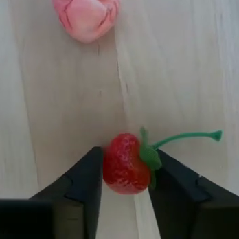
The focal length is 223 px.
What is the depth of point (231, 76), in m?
0.094
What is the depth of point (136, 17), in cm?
9.6
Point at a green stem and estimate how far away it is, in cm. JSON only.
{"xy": [185, 137], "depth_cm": 9.8}
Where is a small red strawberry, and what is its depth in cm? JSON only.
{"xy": [125, 163], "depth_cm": 8.9}
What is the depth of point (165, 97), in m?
0.097
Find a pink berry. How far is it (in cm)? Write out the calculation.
Pixel: (86, 12)
Endpoints: (58, 17), (116, 17)
Size in the image = 116 - 58 = 58 px
Real size: about 2.3 cm
Depth = focal length * real size / size in the image = 223 * 2.3 / 58 = 8.8 cm
